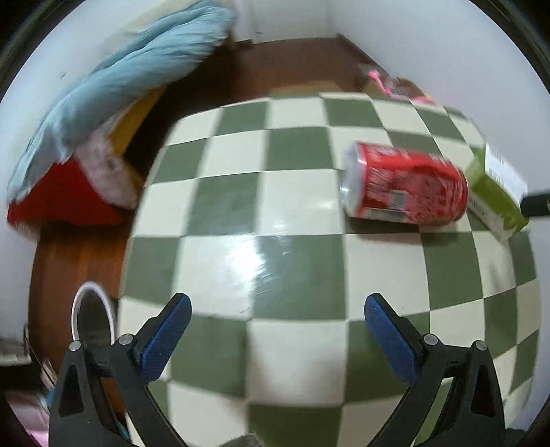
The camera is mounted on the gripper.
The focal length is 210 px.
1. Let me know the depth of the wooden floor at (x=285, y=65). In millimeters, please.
1243 millimeters.
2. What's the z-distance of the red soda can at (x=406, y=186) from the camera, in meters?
0.14 meters.
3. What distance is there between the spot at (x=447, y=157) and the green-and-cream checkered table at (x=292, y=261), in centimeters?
27 centimeters.
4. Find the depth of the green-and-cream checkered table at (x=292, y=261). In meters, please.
0.19 meters.
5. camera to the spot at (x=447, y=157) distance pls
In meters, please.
0.21 meters.
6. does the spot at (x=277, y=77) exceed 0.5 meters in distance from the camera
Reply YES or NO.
YES.
